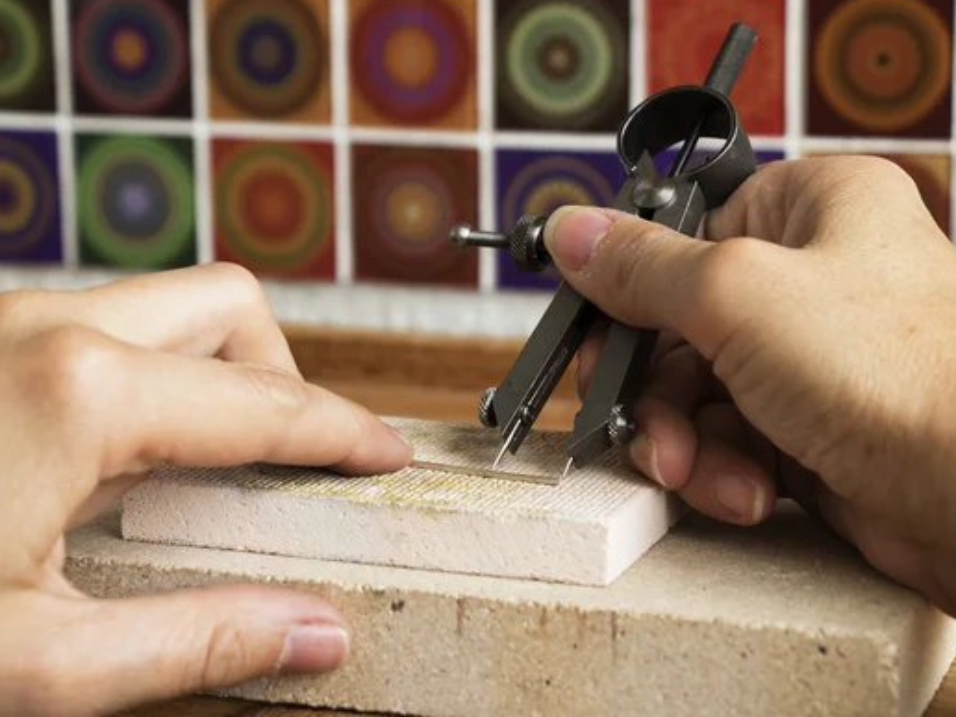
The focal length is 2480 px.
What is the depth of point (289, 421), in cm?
47.6
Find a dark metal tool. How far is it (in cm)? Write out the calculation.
Location: (640, 201)
Opposite edges: (495, 464), (743, 26)
Size in pixels = √((743 - 495)² + (464 - 26)²) = 503 px
Physical size ≈ 10.5 cm
Distance = focal length × physical size / size in pixels = 2480 × 10.5 / 503 = 51.8 cm
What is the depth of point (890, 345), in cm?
46.1
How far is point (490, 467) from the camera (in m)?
0.50
